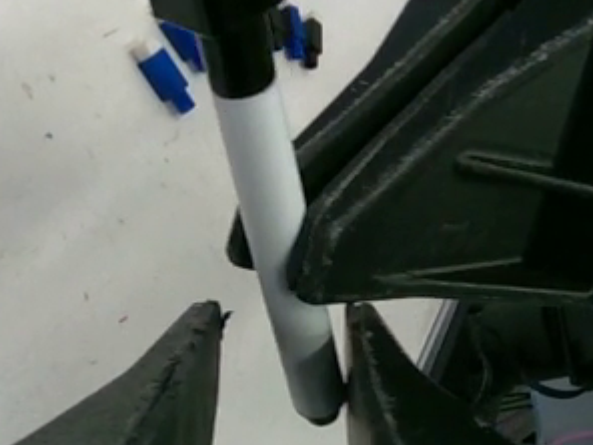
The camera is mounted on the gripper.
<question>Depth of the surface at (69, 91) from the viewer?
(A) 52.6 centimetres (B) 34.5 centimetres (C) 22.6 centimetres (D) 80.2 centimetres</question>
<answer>B</answer>
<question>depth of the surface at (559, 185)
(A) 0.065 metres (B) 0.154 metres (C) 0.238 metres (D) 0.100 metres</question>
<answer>B</answer>
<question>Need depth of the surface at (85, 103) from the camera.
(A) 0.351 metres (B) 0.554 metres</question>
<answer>A</answer>
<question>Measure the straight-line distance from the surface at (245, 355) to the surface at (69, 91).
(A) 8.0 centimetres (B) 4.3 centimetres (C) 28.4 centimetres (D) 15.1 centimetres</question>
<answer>D</answer>
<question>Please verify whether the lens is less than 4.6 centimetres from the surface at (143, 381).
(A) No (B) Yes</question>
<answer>A</answer>
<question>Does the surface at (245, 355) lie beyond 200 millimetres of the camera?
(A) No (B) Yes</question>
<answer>B</answer>
